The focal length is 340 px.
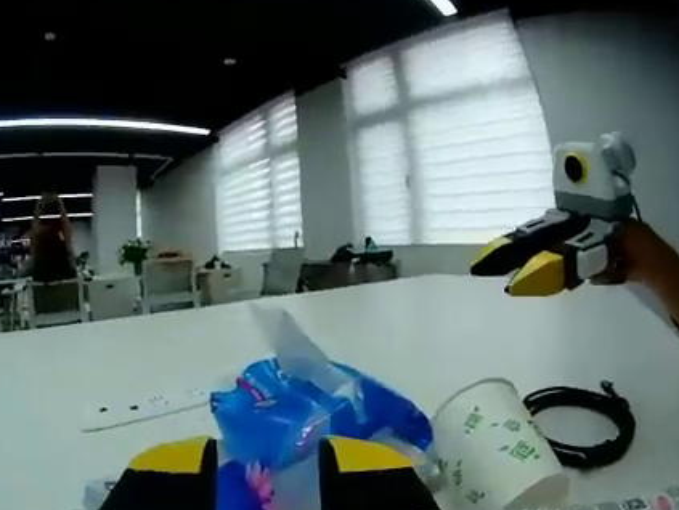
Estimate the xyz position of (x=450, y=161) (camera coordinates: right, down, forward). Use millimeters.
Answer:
(846, -700, 2394)

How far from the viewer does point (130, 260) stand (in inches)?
117.84

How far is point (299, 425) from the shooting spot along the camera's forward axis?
0.154 m

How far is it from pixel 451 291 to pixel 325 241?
214.1 cm

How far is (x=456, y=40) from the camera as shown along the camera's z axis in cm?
222.7

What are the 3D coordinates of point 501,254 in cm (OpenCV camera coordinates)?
(14.7, -0.3, 28.2)

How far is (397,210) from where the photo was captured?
271.6 cm

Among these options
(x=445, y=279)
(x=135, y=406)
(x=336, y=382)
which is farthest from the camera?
(x=445, y=279)

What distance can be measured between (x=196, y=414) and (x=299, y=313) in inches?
21.02

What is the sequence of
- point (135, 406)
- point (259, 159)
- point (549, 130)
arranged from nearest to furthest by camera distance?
point (135, 406) < point (549, 130) < point (259, 159)

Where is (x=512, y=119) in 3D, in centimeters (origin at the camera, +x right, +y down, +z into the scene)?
(125.5, -95.2, 204.0)

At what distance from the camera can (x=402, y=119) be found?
2640 millimetres

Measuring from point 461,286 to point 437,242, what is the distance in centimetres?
126.0

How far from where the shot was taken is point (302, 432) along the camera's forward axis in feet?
0.480

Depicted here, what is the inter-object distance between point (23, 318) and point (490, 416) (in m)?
2.893

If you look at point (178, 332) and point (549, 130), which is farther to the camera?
point (549, 130)

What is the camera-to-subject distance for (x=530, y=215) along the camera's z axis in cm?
201.6

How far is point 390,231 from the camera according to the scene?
9.050 feet

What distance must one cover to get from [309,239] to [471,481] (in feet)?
10.588

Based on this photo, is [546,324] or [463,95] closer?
[546,324]

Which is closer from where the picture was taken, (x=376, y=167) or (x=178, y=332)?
(x=178, y=332)

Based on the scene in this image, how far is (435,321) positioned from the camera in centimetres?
69.5

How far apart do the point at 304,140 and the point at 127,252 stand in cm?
216.0
